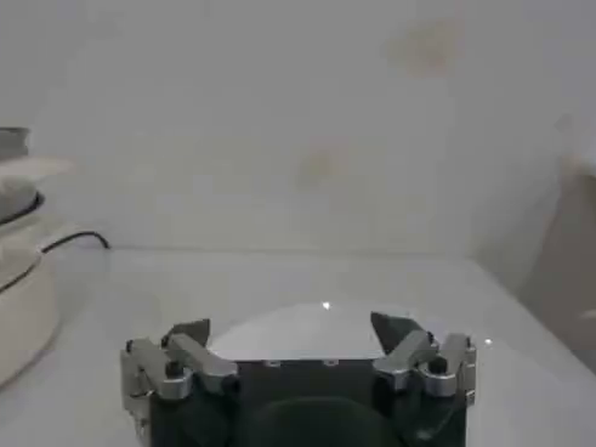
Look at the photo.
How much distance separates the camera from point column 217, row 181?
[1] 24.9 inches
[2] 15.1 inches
1
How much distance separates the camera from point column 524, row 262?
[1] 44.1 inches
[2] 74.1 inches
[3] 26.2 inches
3
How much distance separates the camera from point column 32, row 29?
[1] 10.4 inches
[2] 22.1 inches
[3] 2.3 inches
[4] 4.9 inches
2
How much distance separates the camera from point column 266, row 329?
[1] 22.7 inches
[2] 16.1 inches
2
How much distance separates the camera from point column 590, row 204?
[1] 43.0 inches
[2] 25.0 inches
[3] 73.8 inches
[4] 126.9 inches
2
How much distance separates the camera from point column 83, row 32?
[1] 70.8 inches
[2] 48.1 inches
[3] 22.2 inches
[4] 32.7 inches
3
